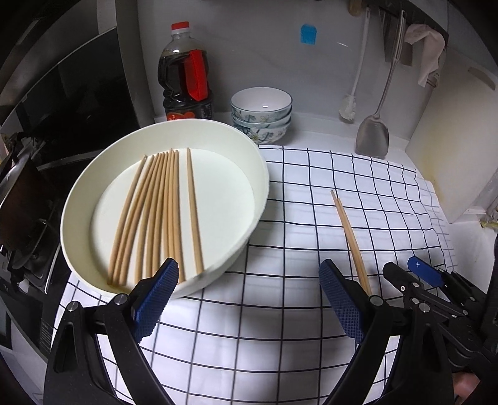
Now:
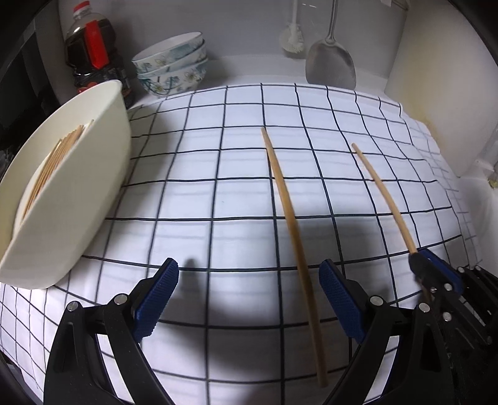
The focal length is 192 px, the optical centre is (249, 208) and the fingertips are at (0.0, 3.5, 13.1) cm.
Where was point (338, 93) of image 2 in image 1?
[377, 163]
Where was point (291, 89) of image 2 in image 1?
[349, 159]
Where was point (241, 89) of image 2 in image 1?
[318, 154]
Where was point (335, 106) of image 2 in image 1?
[375, 174]
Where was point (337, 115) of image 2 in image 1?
[376, 181]
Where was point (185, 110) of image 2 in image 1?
[281, 165]
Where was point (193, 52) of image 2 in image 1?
[286, 116]
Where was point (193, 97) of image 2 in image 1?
[284, 153]
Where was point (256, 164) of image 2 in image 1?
[333, 217]
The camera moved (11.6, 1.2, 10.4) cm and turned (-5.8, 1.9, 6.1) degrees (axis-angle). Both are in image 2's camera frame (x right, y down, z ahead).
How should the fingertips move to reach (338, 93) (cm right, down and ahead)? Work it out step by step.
Match in image 1: (377, 163)
Lens distortion: too large to triangulate
Depth ≈ 21.8 cm
Right of the camera ≈ 12.9 cm
Down from the camera ≈ -16.6 cm
From the fingertips = (right, down, depth) - fingertips = (12.9, -16.6, 21.8) - (0.0, 3.5, 13.1) = (12.9, -20.1, 8.7) cm
Between the fingers? no
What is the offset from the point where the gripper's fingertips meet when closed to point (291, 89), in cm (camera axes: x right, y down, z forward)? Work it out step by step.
Match in image 1: (349, 159)
Lens distortion: too large to triangulate
Depth ≈ 21.9 cm
Right of the camera ≈ 5.7 cm
Down from the camera ≈ -16.1 cm
From the fingertips = (right, down, depth) - fingertips = (5.7, -16.1, 21.9) - (0.0, 3.5, 13.1) = (5.7, -19.6, 8.8) cm
Between the fingers? no
